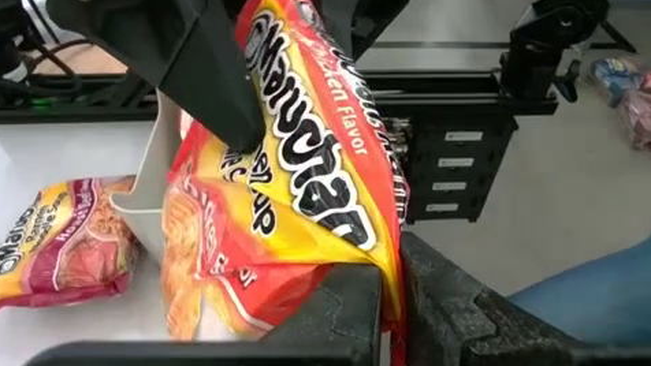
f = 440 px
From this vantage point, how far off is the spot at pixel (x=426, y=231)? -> around 1.405 m
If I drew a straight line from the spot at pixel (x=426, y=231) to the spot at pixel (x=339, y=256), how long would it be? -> around 1.358 m
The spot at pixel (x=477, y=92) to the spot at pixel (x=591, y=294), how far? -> around 0.288 m
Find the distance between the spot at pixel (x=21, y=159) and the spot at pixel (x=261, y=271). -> around 0.474 m
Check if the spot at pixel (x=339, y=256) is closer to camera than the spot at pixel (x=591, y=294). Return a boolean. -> true
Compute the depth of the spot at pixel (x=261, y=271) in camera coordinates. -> around 0.104 m
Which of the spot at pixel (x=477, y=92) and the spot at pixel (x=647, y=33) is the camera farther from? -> the spot at pixel (x=647, y=33)
